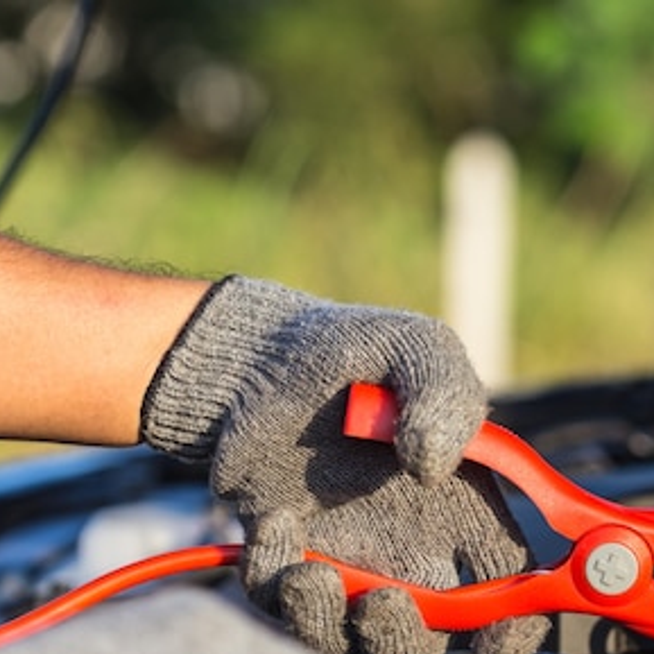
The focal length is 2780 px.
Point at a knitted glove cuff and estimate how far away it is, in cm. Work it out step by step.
Pixel: (213, 363)
Opposite edges: (157, 449), (268, 284)
Apparent size = sqrt((268 - 157)^2 + (449 - 284)^2) = 199 px
Actual size ≈ 8.3 cm
Depth = focal length * actual size / apparent size = 2780 * 8.3 / 199 = 115.9 cm
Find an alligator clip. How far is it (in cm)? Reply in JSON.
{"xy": [594, 553], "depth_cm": 113.9}
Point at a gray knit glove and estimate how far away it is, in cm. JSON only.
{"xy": [338, 480], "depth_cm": 116.8}
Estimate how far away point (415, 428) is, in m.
1.090
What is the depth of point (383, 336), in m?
1.125
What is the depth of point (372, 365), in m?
1.121
